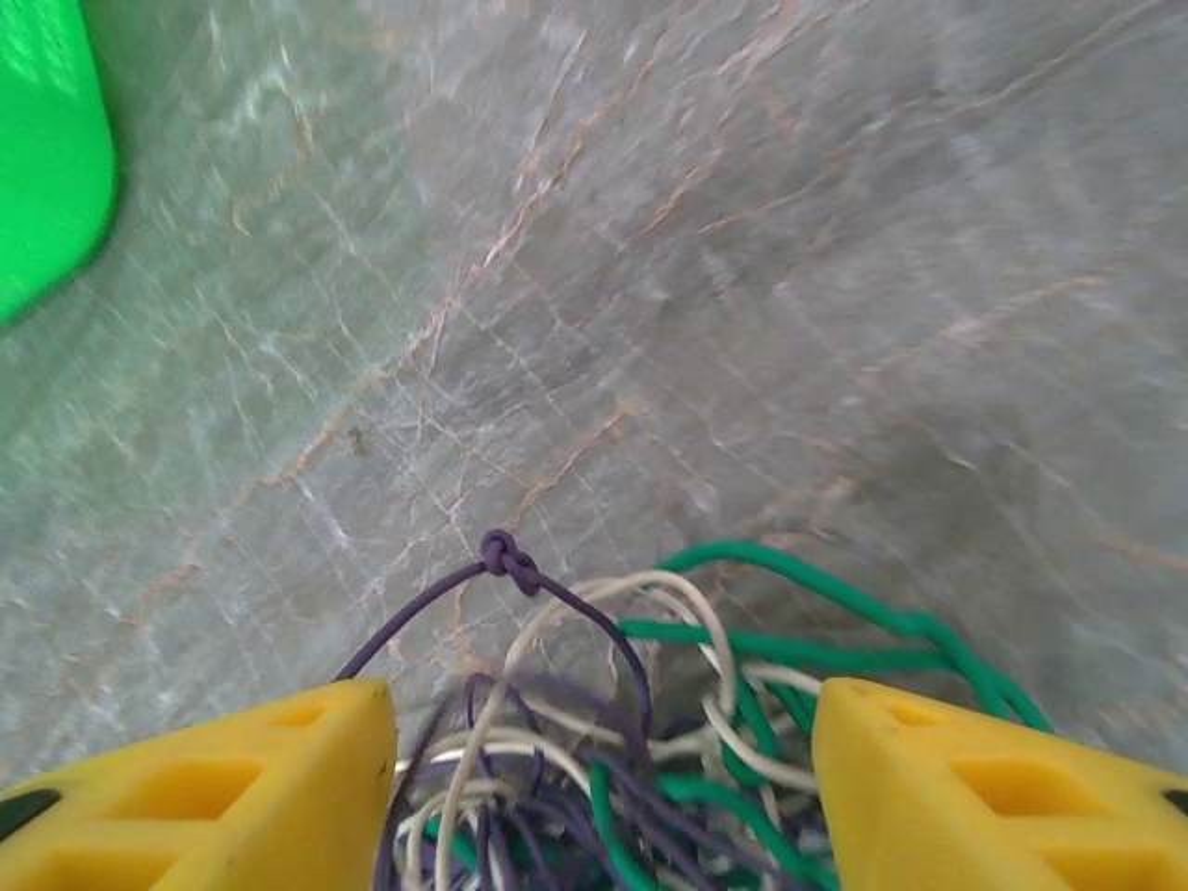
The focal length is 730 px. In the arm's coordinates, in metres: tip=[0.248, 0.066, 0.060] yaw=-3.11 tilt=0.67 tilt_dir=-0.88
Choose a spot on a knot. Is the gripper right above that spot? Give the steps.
Knot: at (505, 557)
Spot straight below the gripper: (705, 645)
Error right in the image ≈ -0.046 m
Error up in the image ≈ 0.013 m
Image right, in the arm's axes = (cos(yaw), sin(yaw)) = (cos(-3.11), sin(-3.11)) = (-1.000, -0.032)
Image up, in the arm's axes = (-sin(yaw), cos(yaw)) = (0.032, -1.000)
Move = error right × image right + error up × image up = -0.046 × (-1.000, -0.032) + 0.013 × (0.032, -1.000) = (0.046, -0.012) m
New position = tip + move = (0.248, 0.066) + (0.046, -0.012) = (0.294, 0.054) m
Distance to move = √(0.046² + (-0.012)²) = 0.048 m
Lined up (within 0.02 m)? 0.048 ≥ 0.02, so no
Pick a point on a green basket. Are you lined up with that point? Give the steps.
Green basket: at (56, 134)
Spot straight below the gripper: (705, 645)
Error right in the image ≈ -0.172 m
Error up in the image ≈ 0.123 m
Image right, in the arm's axes = (cos(yaw), sin(yaw)) = (cos(-3.11), sin(-3.11)) = (-1.000, -0.032)
Image up, in the arm's axes = (-sin(yaw), cos(yaw)) = (0.032, -1.000)
Move = error right × image right + error up × image up = -0.172 × (-1.000, -0.032) + 0.123 × (0.032, -1.000) = (0.176, -0.117) m
New position = tip + move = (0.248, 0.066) + (0.176, -0.117) = (0.424, -0.051) m
Distance to move = √(0.176² + (-0.117)²) = 0.211 m
Lined up (within 0.02 m)? 0.211 ≥ 0.02, so no
